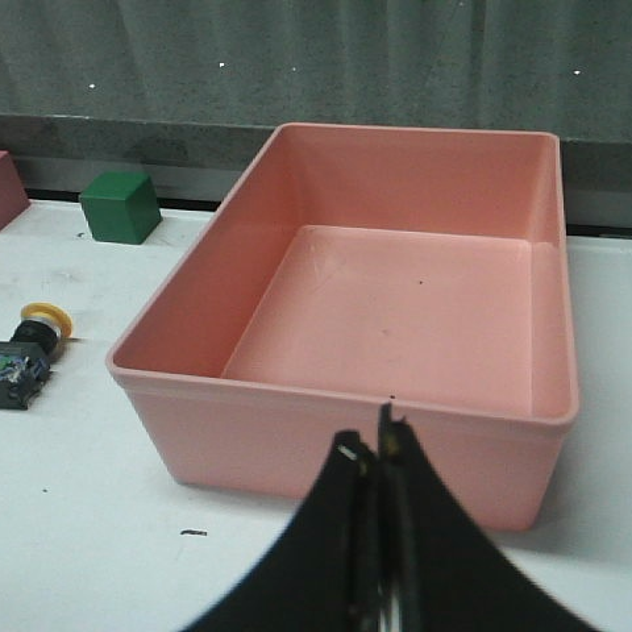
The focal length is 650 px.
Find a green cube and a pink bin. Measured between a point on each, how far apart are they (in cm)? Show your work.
Green cube: at (120, 204), depth: about 59.3 cm
Pink bin: at (374, 266), depth: about 56.9 cm
Difference in the image plane: about 23.8 cm
Depth difference = 59.3 - 56.9 = 2.4 cm
Distance = sqrt(difference in the image plane^2 + depth difference^2) = sqrt(23.8^2 + 2.4^2) = 23.9 cm
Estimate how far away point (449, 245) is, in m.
0.590
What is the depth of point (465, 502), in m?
0.351
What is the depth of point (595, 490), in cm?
38.5
